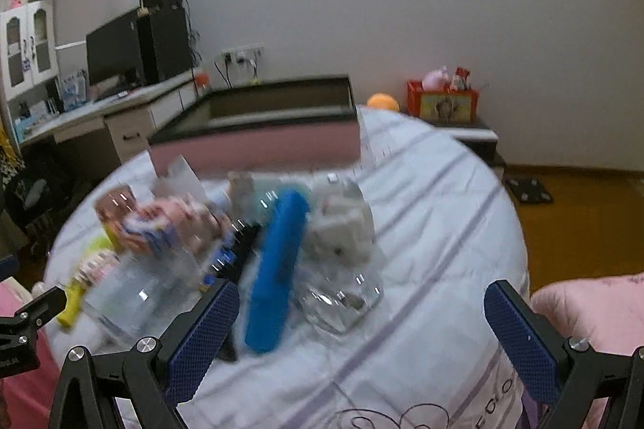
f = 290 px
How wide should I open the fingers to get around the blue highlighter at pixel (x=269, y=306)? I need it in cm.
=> 2.1
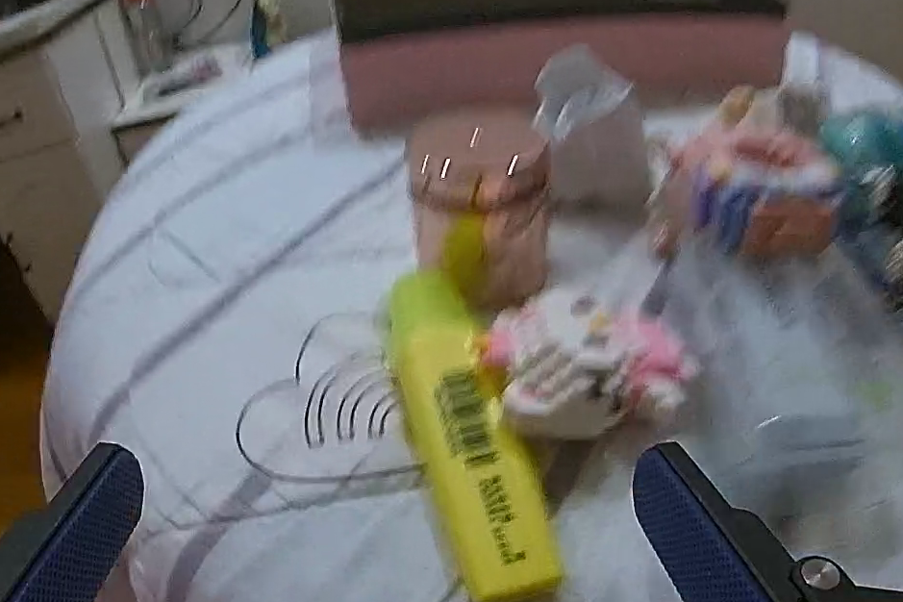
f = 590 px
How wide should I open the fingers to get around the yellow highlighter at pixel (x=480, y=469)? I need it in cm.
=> 2.0
